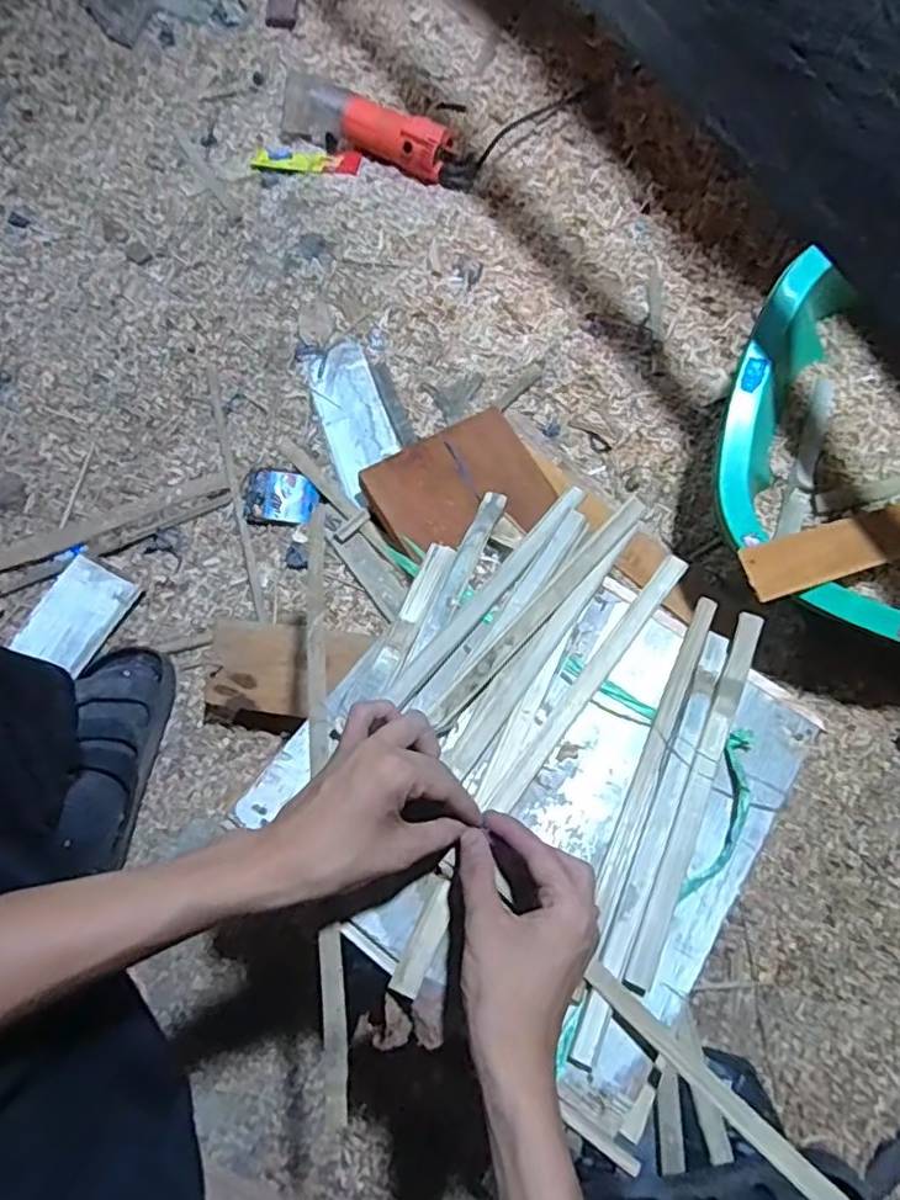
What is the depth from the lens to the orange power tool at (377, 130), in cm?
107.4
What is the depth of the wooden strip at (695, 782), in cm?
49.7
